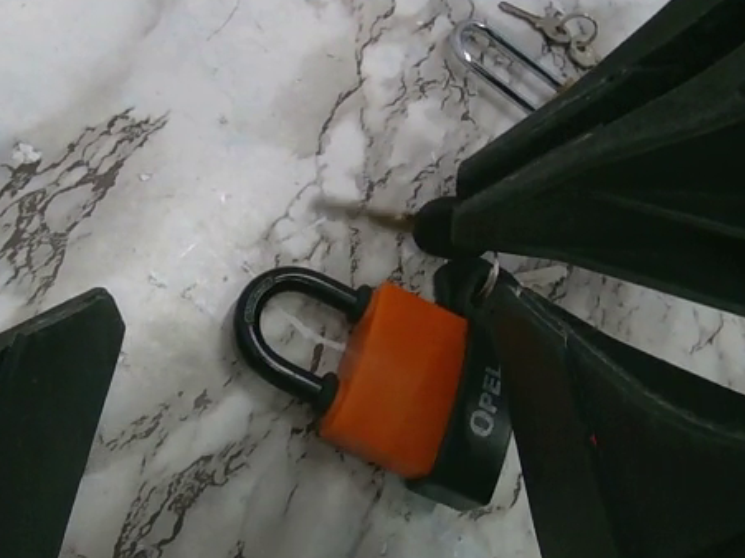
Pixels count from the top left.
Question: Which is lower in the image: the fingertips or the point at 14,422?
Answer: the point at 14,422

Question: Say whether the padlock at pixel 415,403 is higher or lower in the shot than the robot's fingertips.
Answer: lower

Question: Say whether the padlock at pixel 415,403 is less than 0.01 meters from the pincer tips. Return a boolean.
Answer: false

